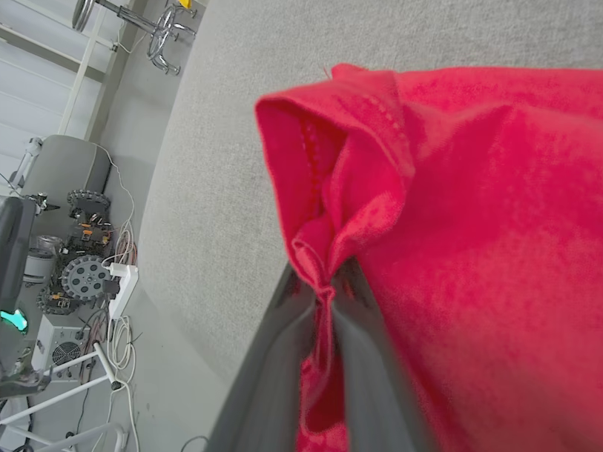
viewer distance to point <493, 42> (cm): 14.9
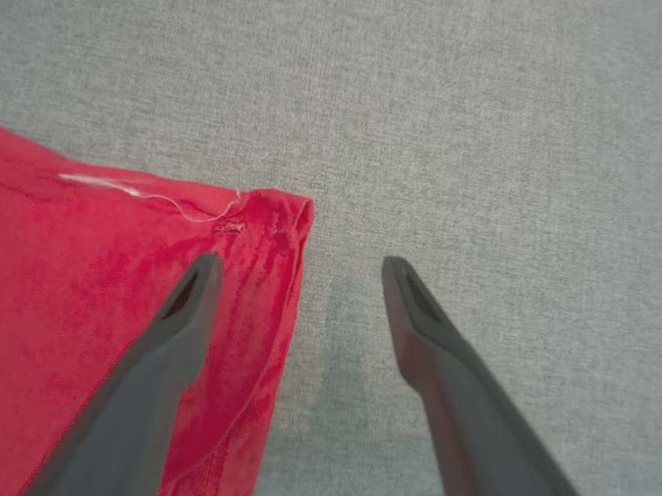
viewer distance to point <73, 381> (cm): 12.7
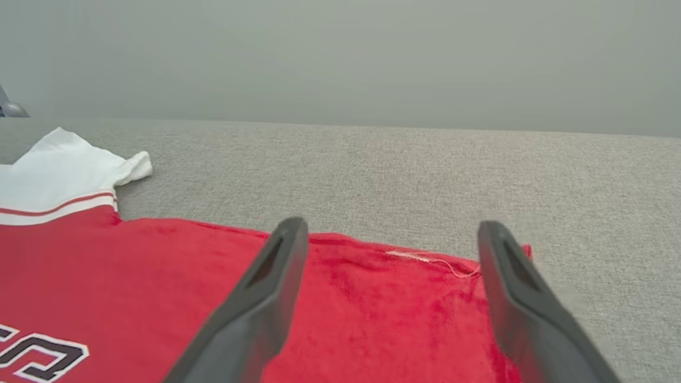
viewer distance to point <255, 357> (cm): 7.7
